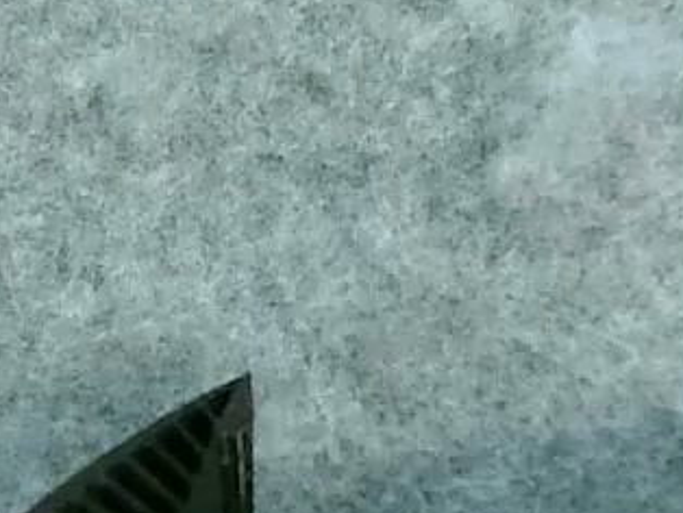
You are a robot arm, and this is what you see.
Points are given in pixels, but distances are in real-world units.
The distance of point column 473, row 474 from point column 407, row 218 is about 3 cm.
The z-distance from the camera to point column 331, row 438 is 13 cm.
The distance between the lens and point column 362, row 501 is 13 cm.
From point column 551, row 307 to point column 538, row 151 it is 2 cm.
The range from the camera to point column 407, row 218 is 13 cm.
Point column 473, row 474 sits 13 cm from the camera.
